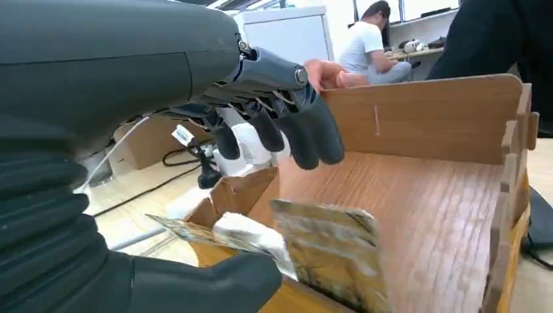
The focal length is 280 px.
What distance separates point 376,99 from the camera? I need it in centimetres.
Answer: Approximately 23.0 cm
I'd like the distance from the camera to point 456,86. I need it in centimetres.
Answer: Approximately 18.6 cm
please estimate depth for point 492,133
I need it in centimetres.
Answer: Approximately 18.3 cm
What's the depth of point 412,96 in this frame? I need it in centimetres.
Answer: Approximately 20.9 cm
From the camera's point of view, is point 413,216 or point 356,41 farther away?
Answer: Point 356,41
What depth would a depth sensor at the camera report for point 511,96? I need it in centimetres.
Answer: Approximately 16.8 cm
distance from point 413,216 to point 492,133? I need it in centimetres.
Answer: Approximately 7.5 cm
